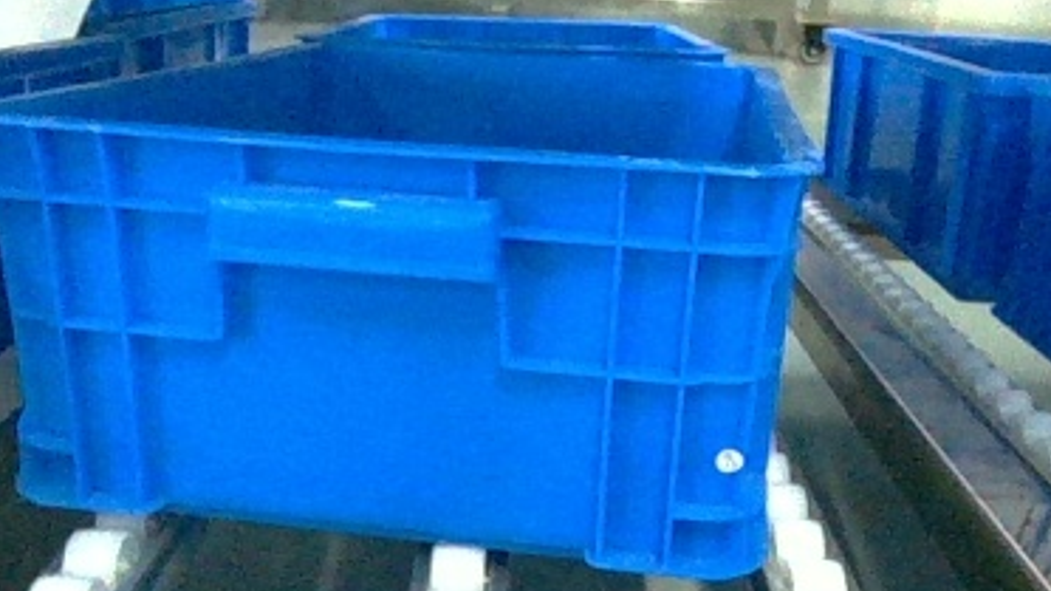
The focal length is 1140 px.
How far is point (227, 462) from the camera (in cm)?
44.8
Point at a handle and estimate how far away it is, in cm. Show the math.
Position in the image: (261, 227)
Edges: (209, 223), (499, 242)
Apparent size = √((499 − 209)² + (242 − 223)²) = 291 px
Physical size ≈ 10.3 cm
Depth = focal length × physical size ÷ apparent size = 1140 × 10.3 ÷ 291 = 40.4 cm
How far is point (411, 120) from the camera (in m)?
0.83
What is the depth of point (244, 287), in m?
0.42
